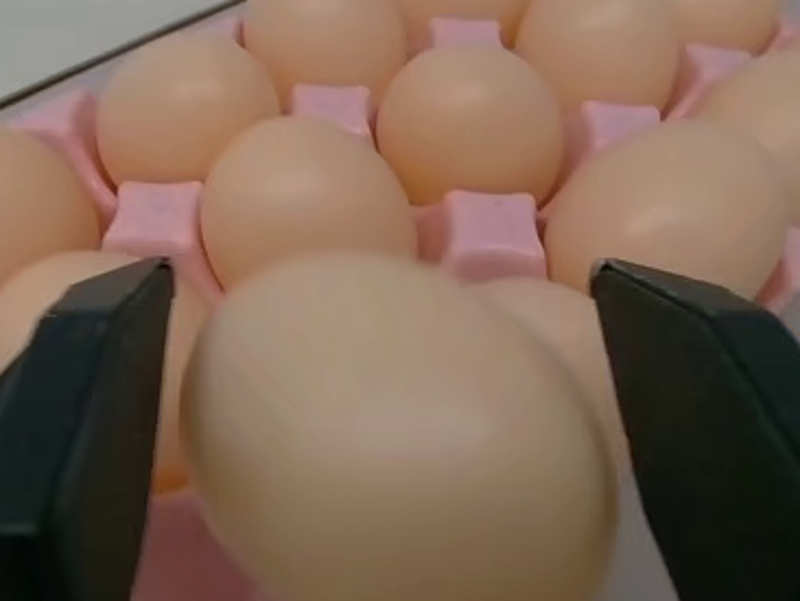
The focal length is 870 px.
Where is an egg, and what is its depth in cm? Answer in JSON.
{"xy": [401, 468], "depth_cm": 7.9}
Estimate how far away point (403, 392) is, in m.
0.08
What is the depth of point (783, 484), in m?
0.07
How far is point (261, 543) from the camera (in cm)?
8.5
